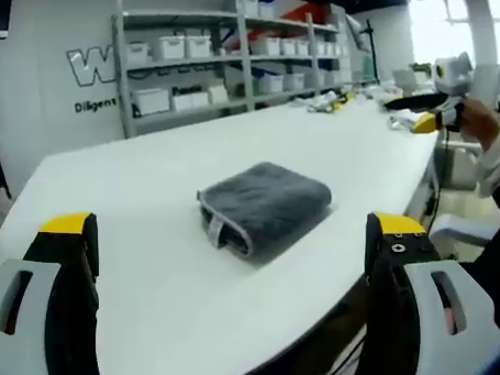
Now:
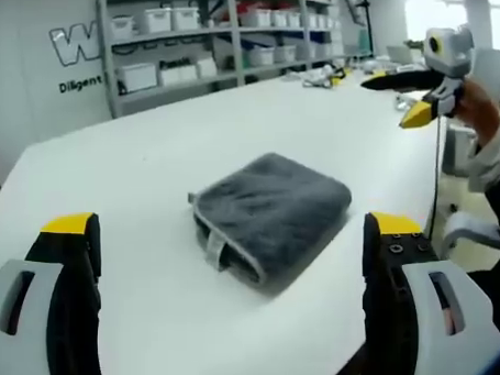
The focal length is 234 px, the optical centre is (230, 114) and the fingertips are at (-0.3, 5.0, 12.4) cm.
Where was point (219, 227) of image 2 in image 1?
[220, 211]
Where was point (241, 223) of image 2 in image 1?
[237, 208]
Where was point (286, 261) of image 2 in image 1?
[271, 235]
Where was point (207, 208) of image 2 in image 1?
[211, 199]
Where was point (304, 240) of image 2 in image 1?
[289, 221]
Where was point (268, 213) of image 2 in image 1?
[259, 201]
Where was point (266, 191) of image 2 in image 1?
[259, 187]
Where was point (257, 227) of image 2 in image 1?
[249, 210]
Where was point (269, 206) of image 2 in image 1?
[260, 197]
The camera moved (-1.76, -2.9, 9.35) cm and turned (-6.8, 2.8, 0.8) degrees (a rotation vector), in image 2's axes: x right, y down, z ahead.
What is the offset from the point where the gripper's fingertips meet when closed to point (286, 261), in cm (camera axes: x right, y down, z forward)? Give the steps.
Same point in image 1: (271, 235)
Lens distortion: too large to triangulate
Depth: about 21.1 cm
Right of the camera: about 6.0 cm
Down from the camera: about 16.0 cm
From the fingertips = (right, down, depth) - fingertips = (6.0, 16.0, 21.1) - (-0.3, 5.0, 12.4) = (6.3, 11.0, 8.7) cm
Is that point where the fingertips would close? no
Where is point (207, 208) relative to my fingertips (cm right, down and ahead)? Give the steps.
Same point in image 1: (211, 199)
Lens distortion: small
With the camera's turn undone = (211, 199) rotated by (6.8, -2.8, -0.8) degrees = (201, 169)
Parallax in y = 169 - 208 = -39 px
Pixels from centre = 169 - 114 = 55 px
Depth = (focal length * move down - pixels from centre * move ahead) / parallax = (234 * (-2.9) - 55 * 9.35) / (-39) = (-678.6 - 514.25) / (-39) = -1192.85 / (-39) = 30.6 cm
Right of the camera: about -3.3 cm
Down from the camera: about 13.1 cm
From the fingertips = (right, down, depth) - fingertips = (-3.3, 13.1, 30.6) - (-0.3, 5.0, 12.4) = (-3.0, 8.1, 18.2) cm
Is that point where the fingertips would close? no
